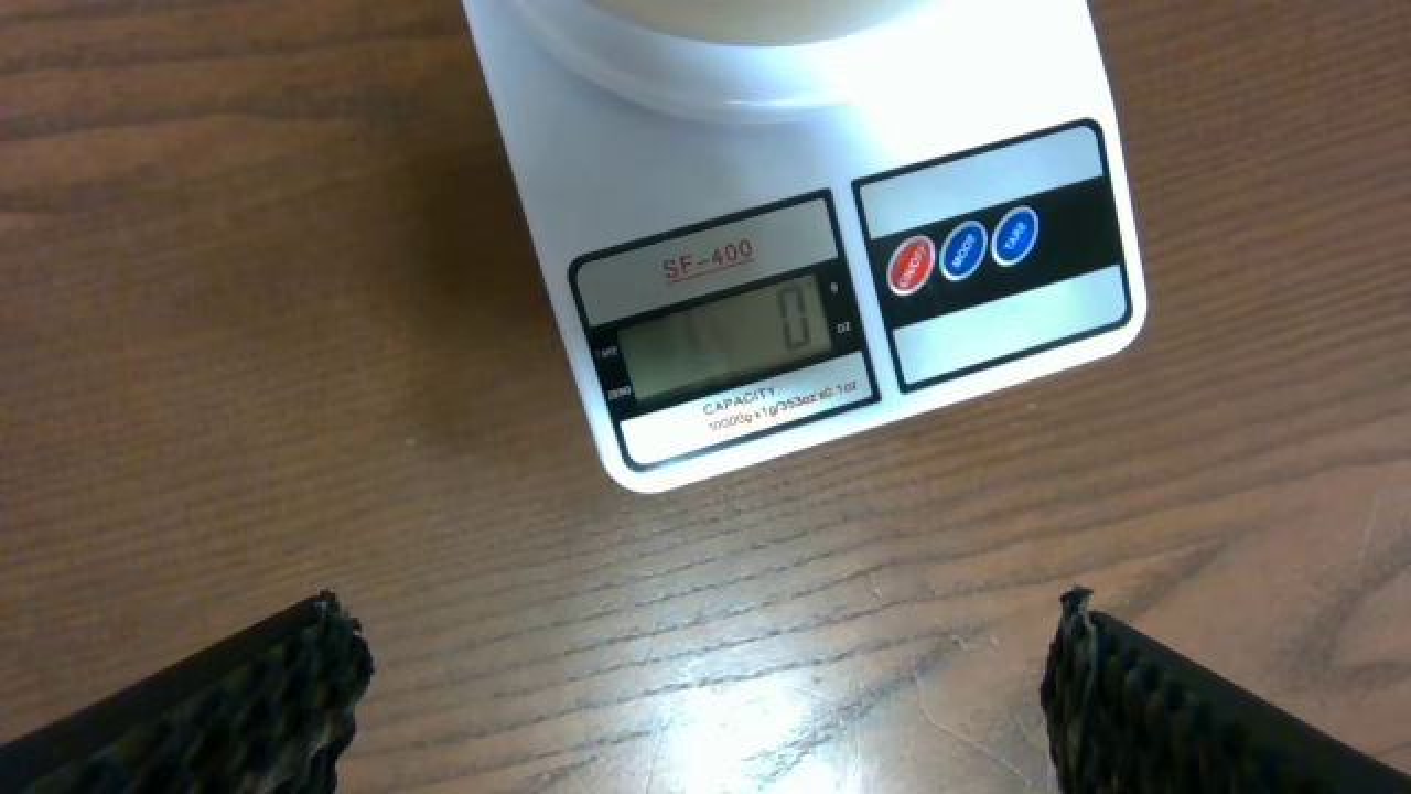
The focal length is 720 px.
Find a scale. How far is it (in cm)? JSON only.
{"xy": [830, 210], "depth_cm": 17.9}
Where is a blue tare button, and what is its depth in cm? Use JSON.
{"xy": [962, 252], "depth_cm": 18.4}
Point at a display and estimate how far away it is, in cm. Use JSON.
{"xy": [722, 340], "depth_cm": 18.0}
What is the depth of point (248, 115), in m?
0.19
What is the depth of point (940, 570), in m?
0.20
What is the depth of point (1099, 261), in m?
0.19
